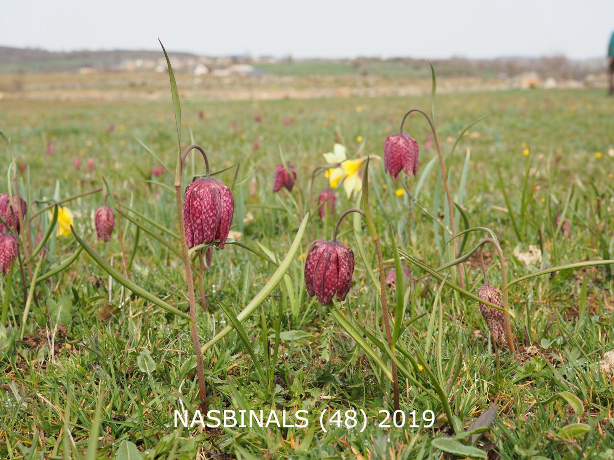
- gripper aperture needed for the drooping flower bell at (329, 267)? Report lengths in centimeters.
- 2.7 cm.
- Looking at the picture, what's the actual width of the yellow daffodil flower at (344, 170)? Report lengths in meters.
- 0.048 m.
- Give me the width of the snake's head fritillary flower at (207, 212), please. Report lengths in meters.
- 0.027 m.
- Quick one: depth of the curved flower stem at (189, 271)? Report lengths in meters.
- 0.381 m.
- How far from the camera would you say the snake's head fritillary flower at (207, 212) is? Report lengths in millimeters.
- 378 mm.
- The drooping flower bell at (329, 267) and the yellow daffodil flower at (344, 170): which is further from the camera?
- The yellow daffodil flower.
